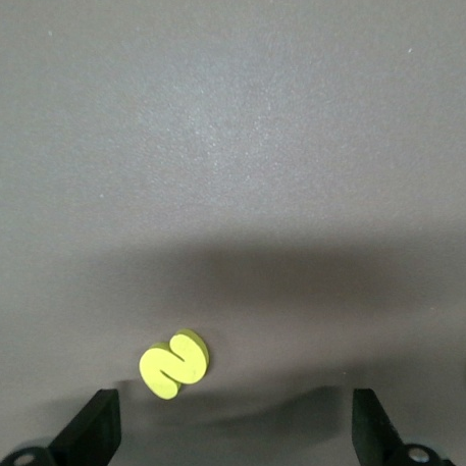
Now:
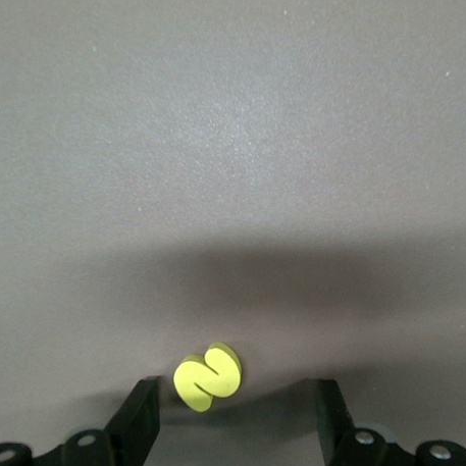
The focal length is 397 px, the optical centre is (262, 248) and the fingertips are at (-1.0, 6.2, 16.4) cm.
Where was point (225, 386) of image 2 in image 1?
[191, 372]
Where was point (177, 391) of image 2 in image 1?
[143, 378]
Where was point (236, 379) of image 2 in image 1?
[202, 366]
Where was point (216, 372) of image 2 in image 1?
[182, 359]
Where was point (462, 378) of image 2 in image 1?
[434, 361]
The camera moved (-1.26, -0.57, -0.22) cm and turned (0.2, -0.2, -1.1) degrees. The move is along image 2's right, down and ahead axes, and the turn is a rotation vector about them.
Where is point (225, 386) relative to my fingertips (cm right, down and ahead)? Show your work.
Match in image 1: (191, 372)
Lens distortion: small
With the camera's turn undone = (191, 372) rotated by (-0.2, 0.2, 1.1) degrees = (190, 372)
Shift in x = 190 − 225 = -35 px
Pixels from centre = 190 − 262 = -72 px
Depth = (focal length × move right − pixels from centre × move ahead) / shift = (397 × (-1.26) − (-72) × (-0.22)) / (-35) = (-500.22 − 15.84) / (-35) = -516.06 / (-35) = 14.7 cm
Right of the camera = (x − centre x) × depth / focal length = (225 − 262) × 14.7 / 397 = -1.4 cm
Down from the camera = (y − centre y) × depth / focal length = (386 − 248) × 14.7 / 397 = 5.1 cm
Offset = (right, down, depth) − fingertips = (-1.4, 5.1, 14.7) − (-1.0, 6.2, 16.4) = (-0.4, -1.1, -1.7) cm
Between the fingers? maybe
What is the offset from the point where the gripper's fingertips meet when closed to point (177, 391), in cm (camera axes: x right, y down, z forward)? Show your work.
Match in image 1: (143, 378)
Lens distortion: small
With the camera's turn undone = (143, 378) rotated by (-0.2, 0.2, 1.1) degrees = (142, 377)
Shift in x = 142 − 177 = -35 px
Pixels from centre = 142 − 262 = -120 px
Depth = (focal length × move right − pixels from centre × move ahead) / shift = (397 × (-1.26) − (-120) × (-0.22)) / (-35) = (-500.22 − 26.4) / (-35) = -526.62 / (-35) = 15.0 cm
Right of the camera = (x − centre x) × depth / focal length = (177 − 262) × 15.0 / 397 = -3.2 cm
Down from the camera = (y − centre y) × depth / focal length = (391 − 248) × 15.0 / 397 = 5.4 cm
Offset = (right, down, depth) − fingertips = (-3.2, 5.4, 15.0) − (-1.0, 6.2, 16.4) = (-2.2, -0.8, -1.4) cm
Between the fingers? maybe
